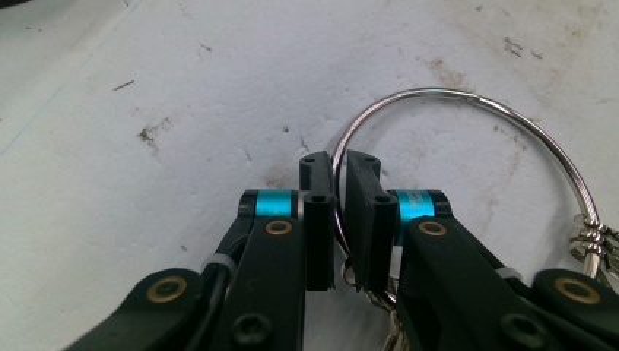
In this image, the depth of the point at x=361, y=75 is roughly 12.2 centimetres.
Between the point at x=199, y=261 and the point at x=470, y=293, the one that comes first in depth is the point at x=470, y=293.
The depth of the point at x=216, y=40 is 12.5 centimetres.
